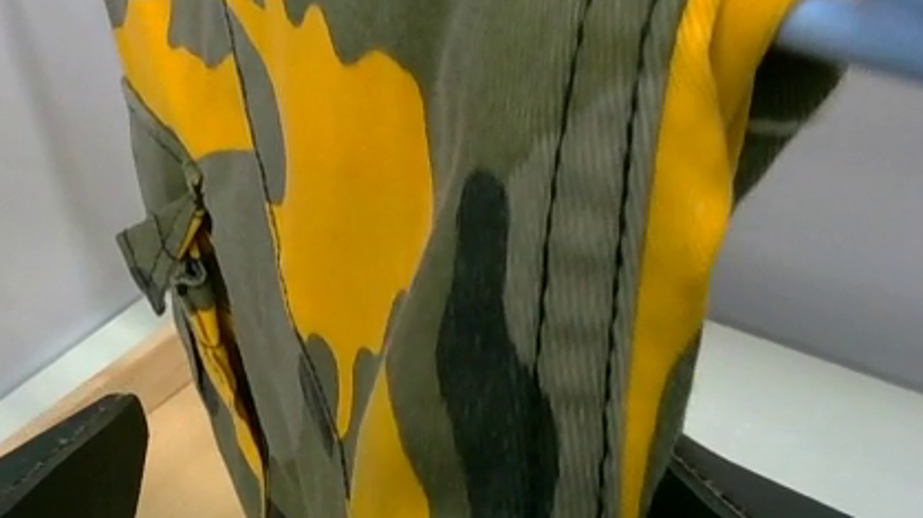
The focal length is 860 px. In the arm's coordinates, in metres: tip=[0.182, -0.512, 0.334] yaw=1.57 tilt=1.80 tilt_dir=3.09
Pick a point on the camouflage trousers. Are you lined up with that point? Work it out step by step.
Camouflage trousers: pixel (406, 214)
Spot straight below the gripper: (355, 414)
Offset right in the picture ~ 0.018 m
Offset up in the picture ~ -0.015 m, ignoring height (the point only appears above the landing spot because of the viewpoint)
Picture right, in the arm's axes = (cos(yaw), sin(yaw)) = (cos(1.57), sin(1.57)) = (0.001, 1.000)
Picture up, in the arm's axes = (-sin(yaw), cos(yaw)) = (-1.000, 0.001)
Move = offset right * picture right + offset up * picture up = 0.018 * (0.001, 1.000) + (-0.015) * (-1.000, 0.001) = (0.015, 0.018) m
New position = tip + move = (0.182, -0.512) + (0.015, 0.018) = (0.197, -0.494) m
Distance to move = sqrt(0.015**2 + 0.018**2) = 0.023 m
Lined up (within 0.02 m)? 0.023 >= 0.02, so no
